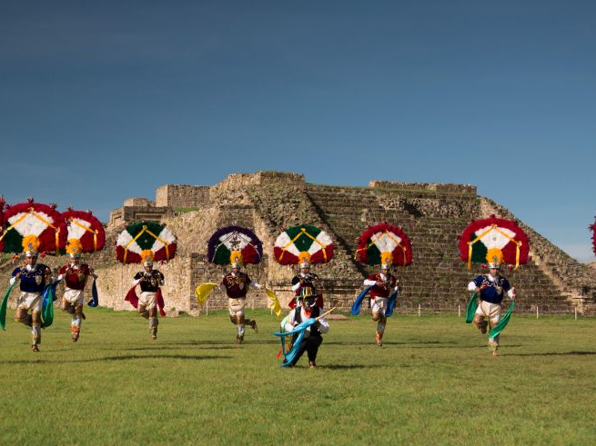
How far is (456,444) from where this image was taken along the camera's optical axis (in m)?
5.92

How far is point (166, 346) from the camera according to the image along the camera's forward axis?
14507mm

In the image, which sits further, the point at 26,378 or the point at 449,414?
the point at 26,378

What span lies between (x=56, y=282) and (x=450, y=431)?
9940 mm

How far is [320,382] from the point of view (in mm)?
9254

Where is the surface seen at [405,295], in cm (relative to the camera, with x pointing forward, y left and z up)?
(2987, -439, -299)

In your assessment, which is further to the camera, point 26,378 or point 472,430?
point 26,378

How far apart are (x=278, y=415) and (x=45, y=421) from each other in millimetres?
2183

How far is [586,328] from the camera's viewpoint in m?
22.6

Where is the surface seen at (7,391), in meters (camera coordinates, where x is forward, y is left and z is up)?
(8.08, 3.32, -1.94)

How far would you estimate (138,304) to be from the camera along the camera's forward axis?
651 inches

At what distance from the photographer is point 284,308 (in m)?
27.8

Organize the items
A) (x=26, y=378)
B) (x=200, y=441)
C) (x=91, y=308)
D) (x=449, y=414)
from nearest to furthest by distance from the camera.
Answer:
(x=200, y=441) < (x=449, y=414) < (x=26, y=378) < (x=91, y=308)

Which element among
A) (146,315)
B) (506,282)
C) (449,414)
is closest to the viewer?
(449,414)

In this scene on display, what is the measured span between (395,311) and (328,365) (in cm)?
1758

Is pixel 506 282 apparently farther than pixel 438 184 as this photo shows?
No

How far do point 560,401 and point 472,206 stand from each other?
31308 mm

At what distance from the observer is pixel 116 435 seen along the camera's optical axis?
233 inches

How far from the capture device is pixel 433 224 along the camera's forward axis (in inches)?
1413

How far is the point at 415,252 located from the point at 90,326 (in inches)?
660

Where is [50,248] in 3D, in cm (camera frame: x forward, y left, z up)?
(1386, 482, -50)

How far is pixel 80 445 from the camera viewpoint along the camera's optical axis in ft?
18.3

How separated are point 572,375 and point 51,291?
937 cm
